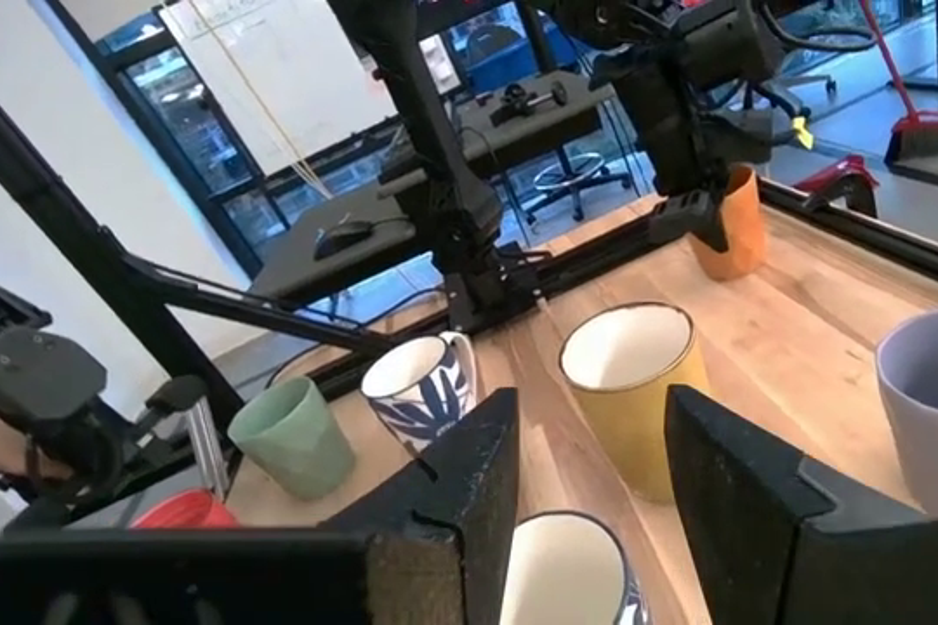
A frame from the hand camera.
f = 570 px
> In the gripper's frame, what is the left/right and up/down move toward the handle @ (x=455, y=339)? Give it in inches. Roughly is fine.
left by 4 and down by 6
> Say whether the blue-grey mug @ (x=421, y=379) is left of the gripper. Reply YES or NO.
YES.
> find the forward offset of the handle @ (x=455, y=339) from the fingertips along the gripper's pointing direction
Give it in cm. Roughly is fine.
40
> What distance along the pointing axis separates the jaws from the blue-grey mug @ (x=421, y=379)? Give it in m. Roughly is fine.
0.31
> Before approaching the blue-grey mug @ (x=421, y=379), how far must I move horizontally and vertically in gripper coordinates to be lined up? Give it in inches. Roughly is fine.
left by 4 and down by 6
